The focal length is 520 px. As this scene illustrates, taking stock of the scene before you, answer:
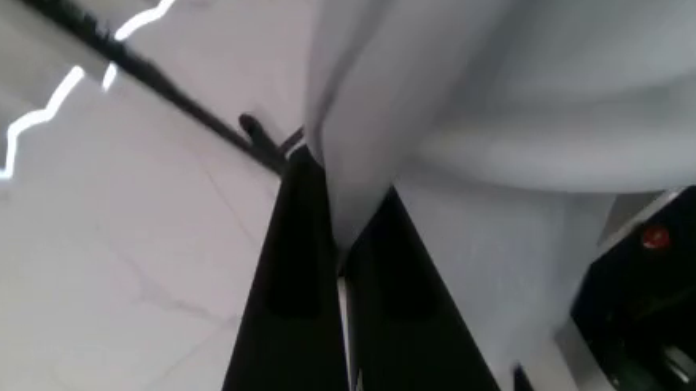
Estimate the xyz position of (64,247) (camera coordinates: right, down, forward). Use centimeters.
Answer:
(-71.7, 13.3, 122.3)

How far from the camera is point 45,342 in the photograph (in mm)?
1171

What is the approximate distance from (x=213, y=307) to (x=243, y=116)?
43.4cm

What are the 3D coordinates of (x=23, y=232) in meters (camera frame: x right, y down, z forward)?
(-0.862, 0.102, 1.267)

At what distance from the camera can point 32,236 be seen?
1257mm

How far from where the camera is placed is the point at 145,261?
1.154 metres

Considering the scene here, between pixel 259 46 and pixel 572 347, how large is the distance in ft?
2.973

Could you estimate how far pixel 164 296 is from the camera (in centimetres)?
112.0

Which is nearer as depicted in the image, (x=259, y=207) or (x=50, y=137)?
(x=259, y=207)

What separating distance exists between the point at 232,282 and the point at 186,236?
0.163m

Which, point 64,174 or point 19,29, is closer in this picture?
point 19,29

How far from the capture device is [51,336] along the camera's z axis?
1172 mm

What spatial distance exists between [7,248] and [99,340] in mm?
408

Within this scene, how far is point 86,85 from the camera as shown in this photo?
1.309 m

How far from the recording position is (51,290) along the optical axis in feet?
3.948

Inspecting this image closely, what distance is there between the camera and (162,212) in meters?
1.173

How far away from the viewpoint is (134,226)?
3.888ft

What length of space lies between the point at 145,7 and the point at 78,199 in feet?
1.790

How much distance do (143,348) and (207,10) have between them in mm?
846

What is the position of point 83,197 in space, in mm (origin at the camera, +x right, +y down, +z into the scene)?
(-679, 8, 1244)
